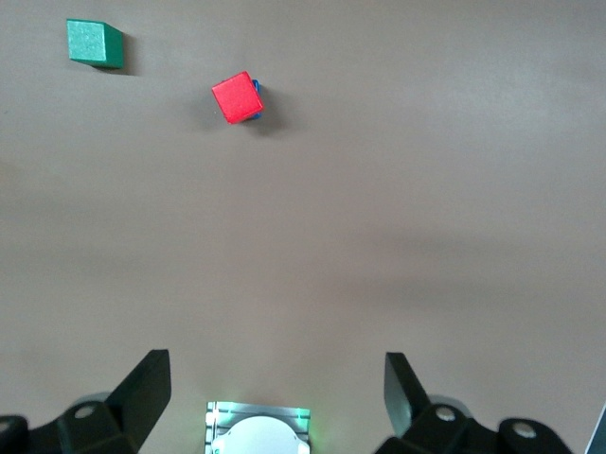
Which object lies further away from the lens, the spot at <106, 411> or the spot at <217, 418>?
spot at <217, 418>
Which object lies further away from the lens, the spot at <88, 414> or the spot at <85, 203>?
spot at <85, 203>
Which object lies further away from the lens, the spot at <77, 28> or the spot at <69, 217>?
spot at <69, 217>
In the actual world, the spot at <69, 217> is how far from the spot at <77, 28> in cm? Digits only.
27.7
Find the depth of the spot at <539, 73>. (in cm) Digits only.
54.7
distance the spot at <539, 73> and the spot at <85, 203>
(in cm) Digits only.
72.8
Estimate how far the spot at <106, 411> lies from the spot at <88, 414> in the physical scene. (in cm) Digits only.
0.6
